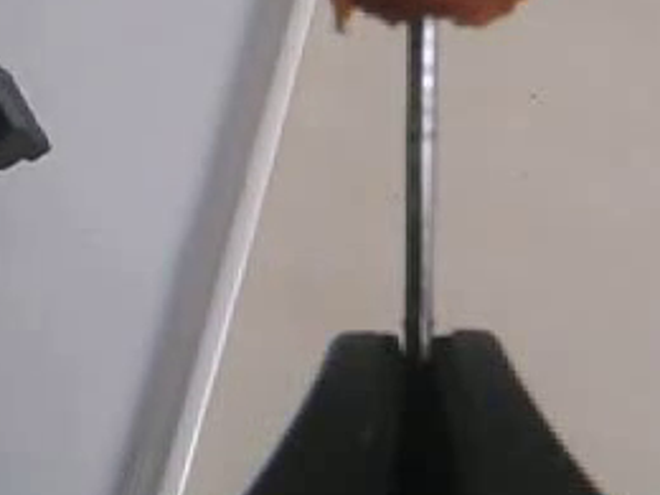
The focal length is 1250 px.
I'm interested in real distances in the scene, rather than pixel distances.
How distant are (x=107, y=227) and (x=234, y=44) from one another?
0.065m

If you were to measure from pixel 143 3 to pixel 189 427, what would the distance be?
0.126 metres

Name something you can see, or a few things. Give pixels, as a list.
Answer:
- metal skewer [417, 204]

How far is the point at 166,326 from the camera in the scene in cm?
36.1

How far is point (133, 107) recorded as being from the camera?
37.2 centimetres

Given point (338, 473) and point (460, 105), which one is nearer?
point (338, 473)

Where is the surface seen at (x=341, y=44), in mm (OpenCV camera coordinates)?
(3, -61, 374)

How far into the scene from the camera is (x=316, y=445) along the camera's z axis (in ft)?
0.317

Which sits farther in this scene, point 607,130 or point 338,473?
point 607,130

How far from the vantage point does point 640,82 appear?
1.209ft

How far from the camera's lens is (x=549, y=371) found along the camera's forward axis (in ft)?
1.163

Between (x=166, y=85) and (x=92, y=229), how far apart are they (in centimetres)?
4.7

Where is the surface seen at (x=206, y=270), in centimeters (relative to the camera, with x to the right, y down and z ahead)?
(-3.5, 0.6, 36.3)

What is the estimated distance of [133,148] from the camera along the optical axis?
37.0 centimetres

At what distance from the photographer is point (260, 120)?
369mm

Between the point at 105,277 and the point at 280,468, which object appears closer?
the point at 280,468

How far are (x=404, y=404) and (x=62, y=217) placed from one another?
0.276 m

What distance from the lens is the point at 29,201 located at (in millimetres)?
368
